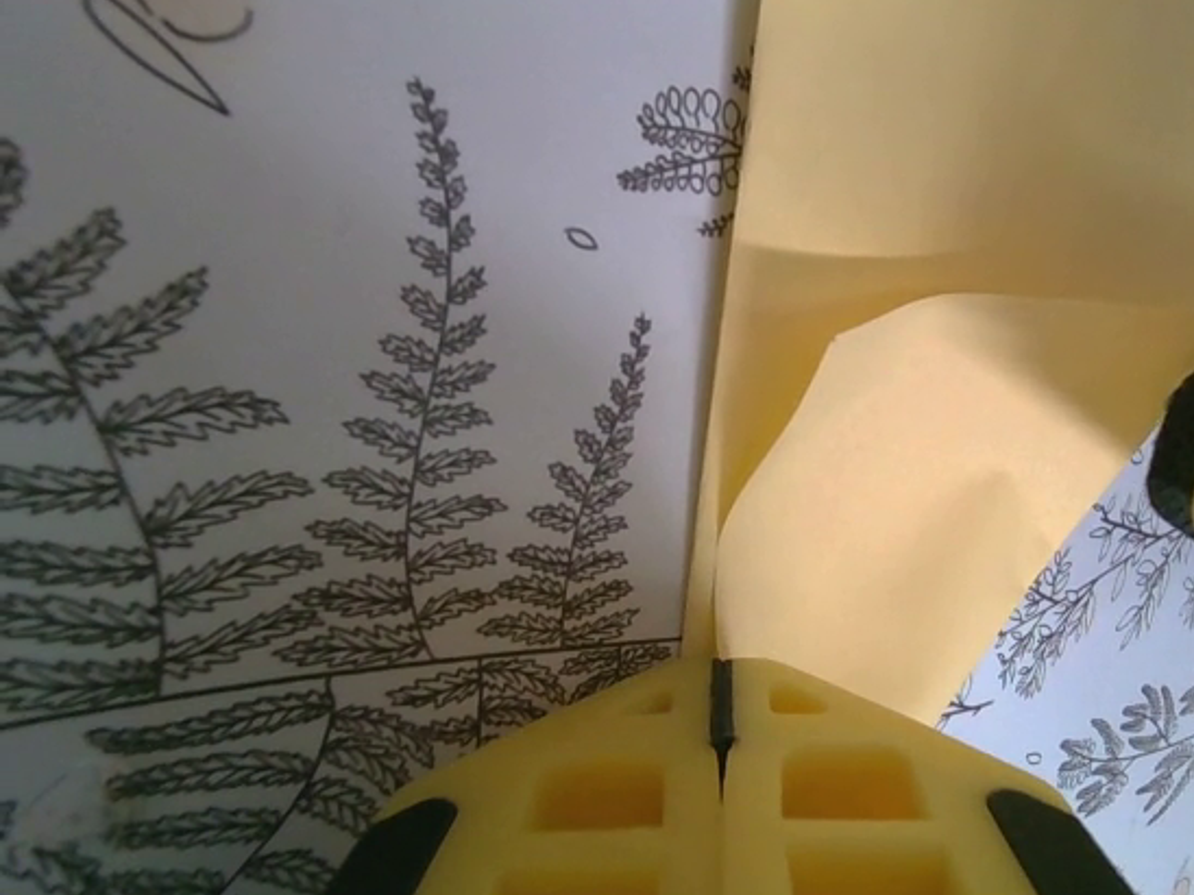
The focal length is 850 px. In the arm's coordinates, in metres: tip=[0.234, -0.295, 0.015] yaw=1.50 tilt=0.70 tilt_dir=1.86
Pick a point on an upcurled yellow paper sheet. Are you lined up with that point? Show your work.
Upcurled yellow paper sheet: pixel (981, 277)
Where the gripper would land if it went straight down: (705, 688)
Error right in the image ≈ 0.042 m
Error up in the image ≈ 0.043 m
Image right, in the arm's axes = (cos(yaw), sin(yaw)) = (cos(1.50), sin(1.50)) = (0.071, 0.997)
Image up, in the arm's axes = (-sin(yaw), cos(yaw)) = (-0.997, 0.071)
Move = error right × image right + error up × image up = 0.042 × (0.071, 0.997) + 0.043 × (-0.997, 0.071) = (-0.040, 0.045) m
New position = tip + move = (0.234, -0.295) + (-0.040, 0.045) = (0.194, -0.250) m
Distance to move = √((-0.040)² + 0.045²) = 0.060 m
Lined up (within 0.02 m)? 0.060 ≥ 0.02, so no
